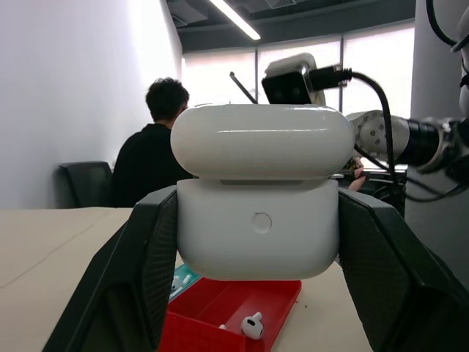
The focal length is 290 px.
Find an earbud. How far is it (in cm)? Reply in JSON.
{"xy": [251, 326], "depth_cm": 23.1}
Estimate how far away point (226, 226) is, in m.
0.09
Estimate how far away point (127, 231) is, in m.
0.07
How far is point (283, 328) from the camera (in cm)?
26.6
